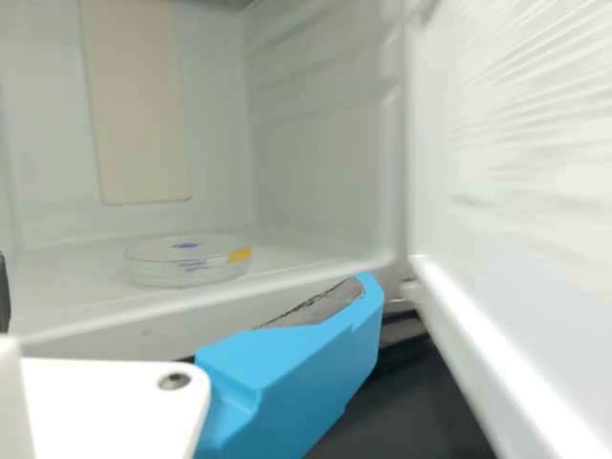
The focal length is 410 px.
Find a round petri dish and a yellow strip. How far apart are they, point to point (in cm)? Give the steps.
Round petri dish: at (196, 258), depth ~ 36.7 cm
Yellow strip: at (245, 252), depth ~ 39.4 cm
Gap in the image plane ~ 3.9 cm
Depth gap = 39.4 - 36.7 = 2.7 cm
Straight-line distance = sqrt(gap in the image plane**2 + depth gap**2) = sqrt(3.9**2 + 2.7**2) = 4.7 cm
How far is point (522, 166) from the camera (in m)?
0.143
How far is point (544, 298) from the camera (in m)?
0.131
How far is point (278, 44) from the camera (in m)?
0.467
